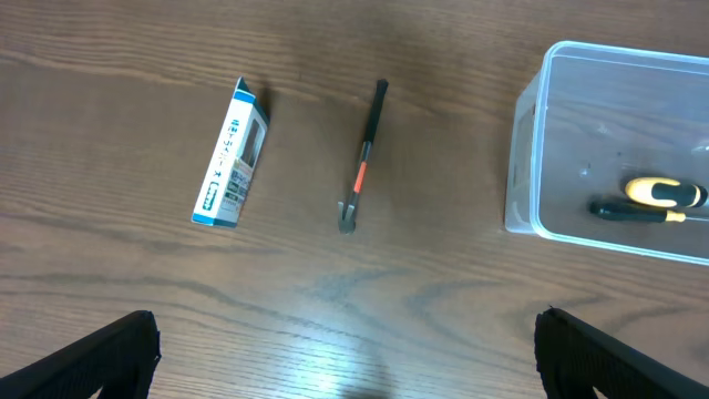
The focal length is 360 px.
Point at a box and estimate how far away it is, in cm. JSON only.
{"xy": [245, 128], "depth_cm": 34.9}
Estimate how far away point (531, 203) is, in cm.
31.5
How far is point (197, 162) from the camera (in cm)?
42.3
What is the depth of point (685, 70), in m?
0.333
